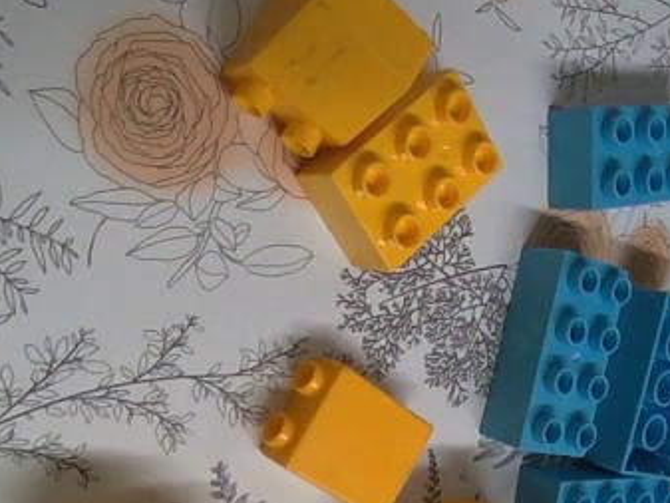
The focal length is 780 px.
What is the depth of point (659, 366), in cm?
27.5
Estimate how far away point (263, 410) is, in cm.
21.2
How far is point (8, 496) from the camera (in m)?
0.179
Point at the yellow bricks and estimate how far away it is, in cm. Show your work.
Pixel: (398, 166)
Edge pixels: (330, 230), (480, 119)
Apparent span = √((480 − 330)² + (230 − 119)²) = 187 px
Real span ≈ 5.1 cm
Depth = focal length × real span ÷ apparent span = 780 × 5.1 ÷ 187 = 21.3 cm
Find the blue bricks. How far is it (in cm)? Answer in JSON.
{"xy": [557, 352], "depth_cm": 24.4}
